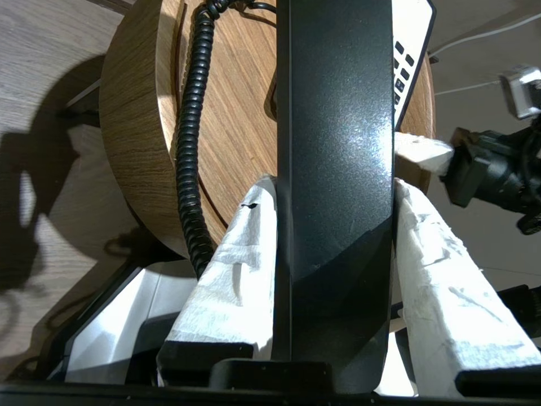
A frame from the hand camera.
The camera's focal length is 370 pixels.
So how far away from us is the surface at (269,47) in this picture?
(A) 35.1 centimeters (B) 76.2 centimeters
(A)
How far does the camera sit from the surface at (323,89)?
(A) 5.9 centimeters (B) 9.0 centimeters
(B)
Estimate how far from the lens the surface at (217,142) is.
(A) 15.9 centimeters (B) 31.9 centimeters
(B)
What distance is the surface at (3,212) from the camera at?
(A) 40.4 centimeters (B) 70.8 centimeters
(B)
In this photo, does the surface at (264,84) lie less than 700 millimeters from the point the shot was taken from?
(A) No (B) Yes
(B)
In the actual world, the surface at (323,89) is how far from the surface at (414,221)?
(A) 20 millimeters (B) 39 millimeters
(B)
